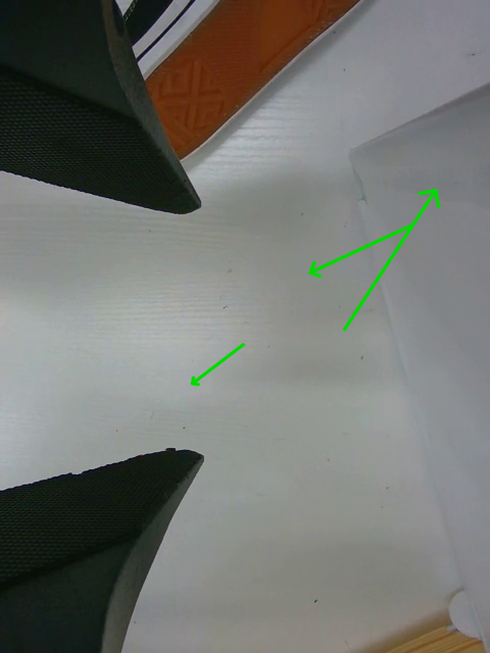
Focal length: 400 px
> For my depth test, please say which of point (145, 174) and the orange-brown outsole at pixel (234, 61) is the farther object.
The orange-brown outsole at pixel (234, 61)
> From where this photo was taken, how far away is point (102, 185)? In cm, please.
12.2 centimetres
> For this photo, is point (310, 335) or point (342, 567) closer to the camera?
Point (310, 335)
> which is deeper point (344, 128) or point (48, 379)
Point (48, 379)
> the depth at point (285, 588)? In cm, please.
39.7 centimetres
